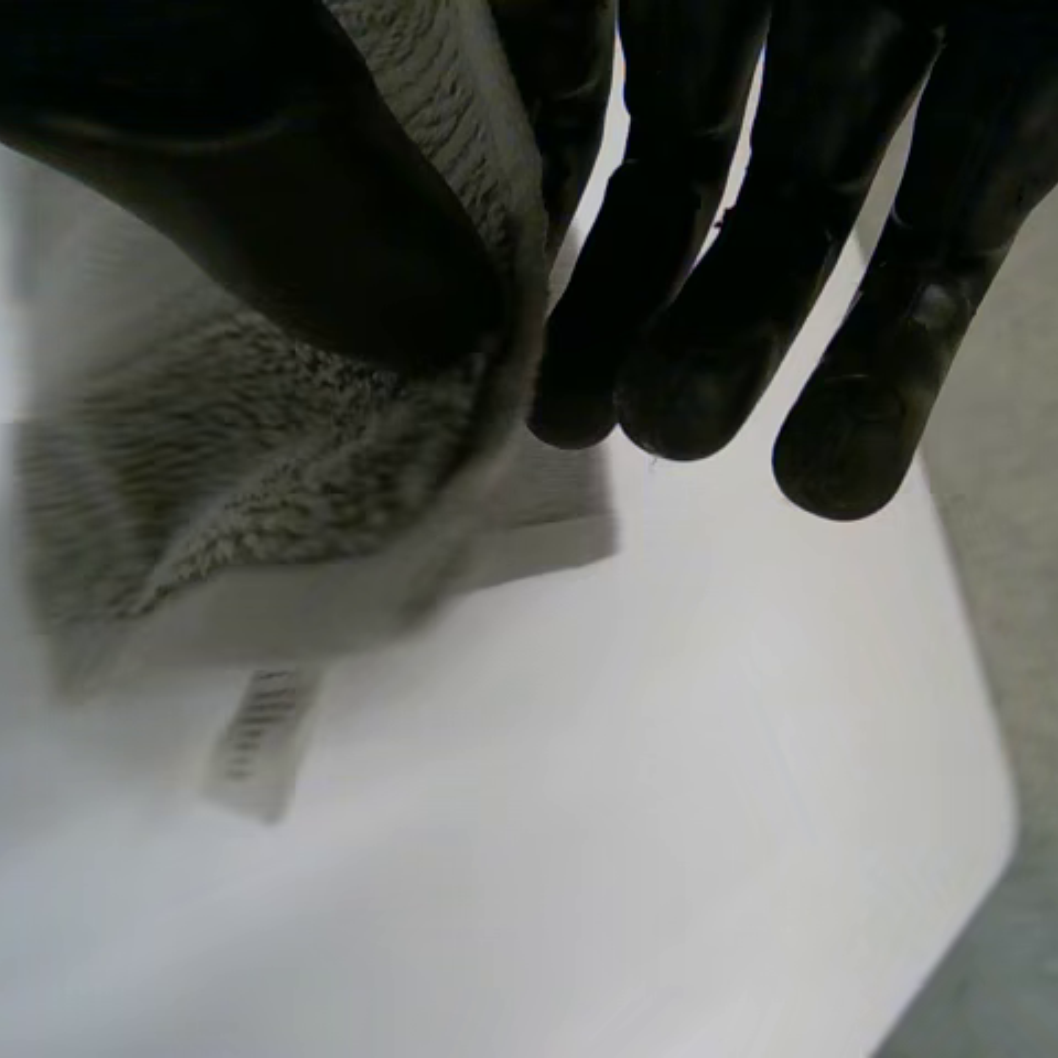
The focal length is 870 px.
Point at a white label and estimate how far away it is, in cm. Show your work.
Location: (261, 741)
Endpoints: (226, 726), (305, 749)
Apparent span = sqrt((305 - 226)**2 + (749 - 726)**2) = 82 px
Real span ~ 2.5 cm
Depth = focal length * real span / apparent span = 870 * 2.5 / 82 = 26.5 cm
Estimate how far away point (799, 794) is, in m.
0.442
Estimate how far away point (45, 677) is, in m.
0.231
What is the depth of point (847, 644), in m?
0.505
